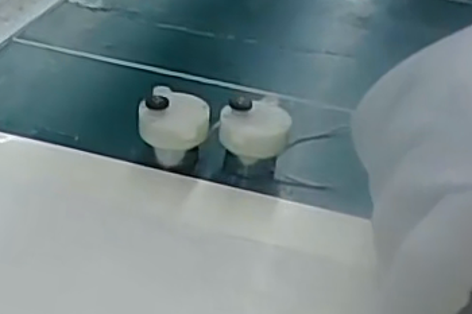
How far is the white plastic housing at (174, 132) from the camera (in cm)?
35.2
